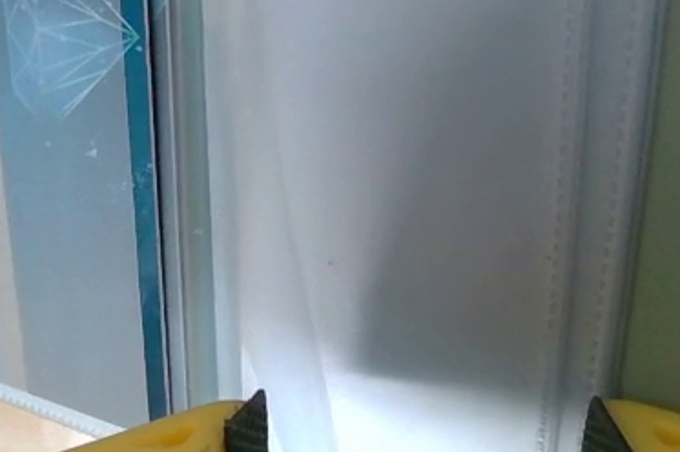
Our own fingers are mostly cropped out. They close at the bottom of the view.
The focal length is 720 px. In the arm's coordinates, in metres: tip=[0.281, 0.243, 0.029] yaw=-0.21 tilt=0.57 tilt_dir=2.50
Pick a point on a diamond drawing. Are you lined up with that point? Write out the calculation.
Diamond drawing: pixel (68, 33)
Where the gripper would land: (464, 394)
Error right in the image ~ -0.070 m
Error up in the image ~ 0.051 m
Image right, in the arm's axes = (cos(yaw), sin(yaw)) = (cos(-0.21), sin(-0.21)) = (0.978, -0.208)
Image up, in the arm's axes = (-sin(yaw), cos(yaw)) = (0.208, 0.978)
Move = error right * image right + error up * image up = -0.070 * (0.978, -0.208) + 0.051 * (0.208, 0.978) = (-0.058, 0.064) m
Goal = tip + move = (0.281, 0.243) + (-0.058, 0.064) = (0.223, 0.307) m
Distance to move = sqrt((-0.058)**2 + 0.064**2) = 0.086 m
Lined up (within 0.02 m)? 0.086 >= 0.02, so no
